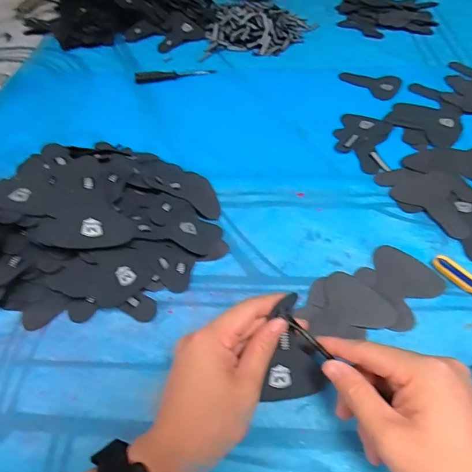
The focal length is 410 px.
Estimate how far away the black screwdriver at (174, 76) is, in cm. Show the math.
Edge pixels: (134, 78), (214, 72)
Real size across the view ≈ 13.6 cm
Size in pixels = √((214 − 134)² + (78 − 72)²) = 80 px
Depth = focal length × real size / size in pixels = 410 × 13.6 / 80 = 69.7 cm
